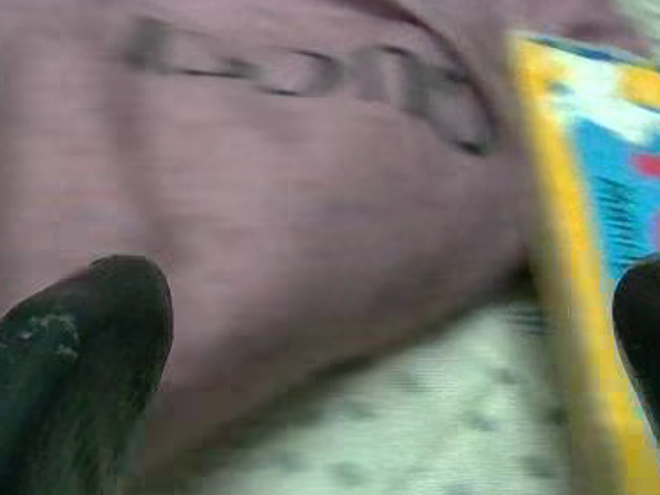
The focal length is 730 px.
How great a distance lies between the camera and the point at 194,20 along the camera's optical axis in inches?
6.90

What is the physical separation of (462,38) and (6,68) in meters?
0.108

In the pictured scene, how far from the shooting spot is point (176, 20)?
0.172 meters

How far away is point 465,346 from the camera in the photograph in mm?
183

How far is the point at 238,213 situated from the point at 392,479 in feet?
0.247

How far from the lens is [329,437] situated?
6.69 inches

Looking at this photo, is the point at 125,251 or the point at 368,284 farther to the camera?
the point at 368,284

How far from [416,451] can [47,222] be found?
3.88 inches

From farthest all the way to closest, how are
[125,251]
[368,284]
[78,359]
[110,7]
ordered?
[110,7] → [368,284] → [125,251] → [78,359]

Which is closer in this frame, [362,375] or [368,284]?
[368,284]

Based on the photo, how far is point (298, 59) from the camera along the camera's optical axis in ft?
0.548

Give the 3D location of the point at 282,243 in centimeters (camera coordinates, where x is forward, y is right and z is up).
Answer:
(13.3, -0.9, 0.1)

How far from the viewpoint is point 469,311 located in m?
0.187

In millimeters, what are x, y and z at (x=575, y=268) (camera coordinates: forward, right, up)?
(168, 58, -5)

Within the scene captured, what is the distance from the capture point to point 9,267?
11.2 centimetres

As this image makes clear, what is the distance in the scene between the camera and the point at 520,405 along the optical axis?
0.177m

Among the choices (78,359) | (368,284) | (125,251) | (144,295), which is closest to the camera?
(78,359)

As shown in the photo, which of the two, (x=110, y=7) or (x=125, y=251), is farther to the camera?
(x=110, y=7)

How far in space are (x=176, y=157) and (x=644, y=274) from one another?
0.083m

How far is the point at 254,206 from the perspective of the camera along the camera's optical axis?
0.440 feet

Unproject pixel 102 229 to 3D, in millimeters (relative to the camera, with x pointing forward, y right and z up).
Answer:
(121, -38, 3)

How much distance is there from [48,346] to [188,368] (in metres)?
0.052

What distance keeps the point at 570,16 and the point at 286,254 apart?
171 millimetres
